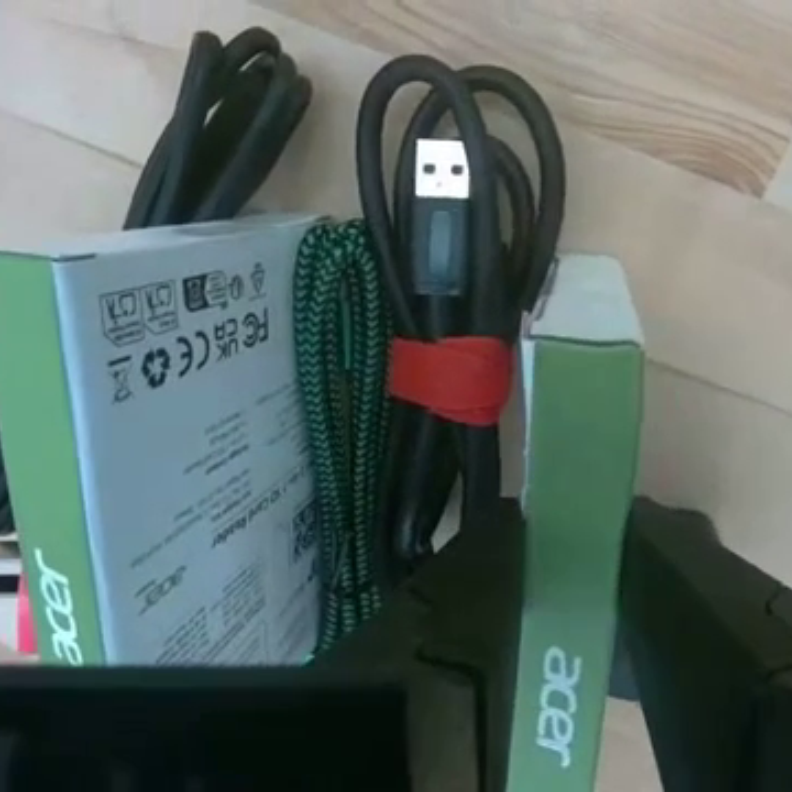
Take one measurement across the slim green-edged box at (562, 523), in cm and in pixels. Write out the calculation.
True span ~ 1.3 cm
Endpoints: (527, 522), (623, 525)
Span in pixels = sqrt((623 - 527)**2 + (525 - 522)**2) = 96 px
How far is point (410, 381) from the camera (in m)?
0.157
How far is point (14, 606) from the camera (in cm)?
22.2
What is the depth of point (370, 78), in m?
0.161
